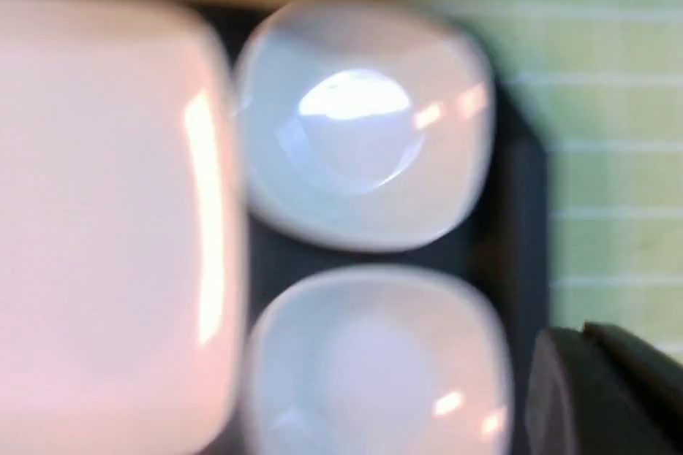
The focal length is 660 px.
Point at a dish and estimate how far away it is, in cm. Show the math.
Position in the image: (379, 364)
Endpoints: (247, 360), (509, 360)
Span in the image = 509 − 247 = 262 px
Actual span ≈ 12.8 cm
Depth = focal length × actual span / span in the image = 660 × 12.8 / 262 = 32.2 cm
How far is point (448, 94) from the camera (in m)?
0.328
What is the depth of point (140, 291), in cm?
31.0
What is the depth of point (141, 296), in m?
0.310
